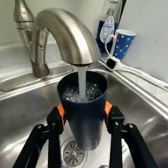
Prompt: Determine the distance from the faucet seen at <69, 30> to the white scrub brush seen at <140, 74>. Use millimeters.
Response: 389 mm

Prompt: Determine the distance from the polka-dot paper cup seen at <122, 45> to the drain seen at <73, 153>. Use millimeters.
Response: 507 mm

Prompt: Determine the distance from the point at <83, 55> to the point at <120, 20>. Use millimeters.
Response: 460 mm

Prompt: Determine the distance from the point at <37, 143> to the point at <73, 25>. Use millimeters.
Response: 150 mm

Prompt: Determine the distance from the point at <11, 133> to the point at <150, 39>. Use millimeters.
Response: 663 mm

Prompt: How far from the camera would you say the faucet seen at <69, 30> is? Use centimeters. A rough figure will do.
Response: 10 cm

